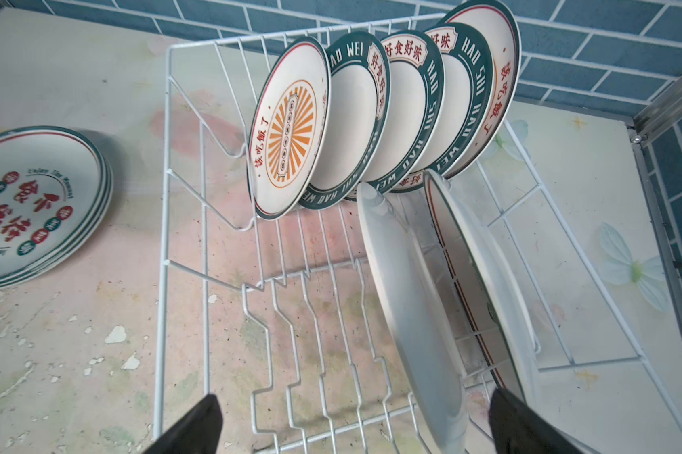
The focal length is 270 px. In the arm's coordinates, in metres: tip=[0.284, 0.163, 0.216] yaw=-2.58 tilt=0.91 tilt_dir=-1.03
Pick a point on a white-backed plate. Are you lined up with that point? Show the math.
White-backed plate: pixel (484, 281)
Going straight down, the gripper lands at: (346, 395)
Gap right in the image ≈ 0.069 m
Gap up in the image ≈ 0.050 m
Image right, in the arm's axes = (cos(yaw), sin(yaw)) = (cos(-2.58), sin(-2.58)) = (-0.846, -0.533)
Image up, in the arm's axes = (-sin(yaw), cos(yaw)) = (0.533, -0.846)
Move = gap right × image right + gap up × image up = 0.069 × (-0.846, -0.533) + 0.050 × (0.533, -0.846) = (-0.032, -0.079) m
New position = tip + move = (0.284, 0.163) + (-0.032, -0.079) = (0.252, 0.084) m
Distance to move = √((-0.032)² + (-0.079)²) = 0.085 m
Lined up (within 0.02 m)? 0.085 ≥ 0.02, so no
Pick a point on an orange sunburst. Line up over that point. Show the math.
Orange sunburst: pixel (290, 135)
Going straight down, the gripper lands at: (346, 395)
Gap right in the image ≈ -0.063 m
Gap up in the image ≈ 0.247 m
Image right, in the arm's axes = (cos(yaw), sin(yaw)) = (cos(-2.58), sin(-2.58)) = (-0.846, -0.533)
Image up, in the arm's axes = (-sin(yaw), cos(yaw)) = (0.533, -0.846)
Move = gap right × image right + gap up × image up = -0.063 × (-0.846, -0.533) + 0.247 × (0.533, -0.846) = (0.185, -0.175) m
New position = tip + move = (0.284, 0.163) + (0.185, -0.175) = (0.469, -0.012) m
Distance to move = √(0.185² + (-0.175)²) = 0.255 m
Lined up before moving (within 0.02 m)? 0.255 ≥ 0.02, so no
